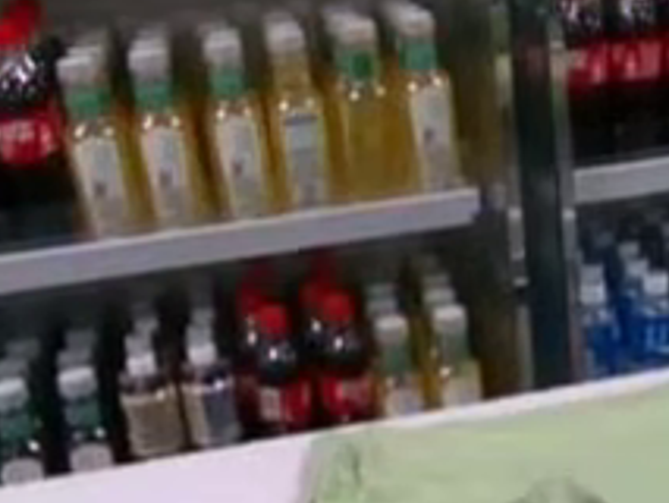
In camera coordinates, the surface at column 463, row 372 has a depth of 4.1 feet.
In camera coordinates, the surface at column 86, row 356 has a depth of 4.2 feet.
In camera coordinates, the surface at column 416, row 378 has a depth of 4.1 feet.
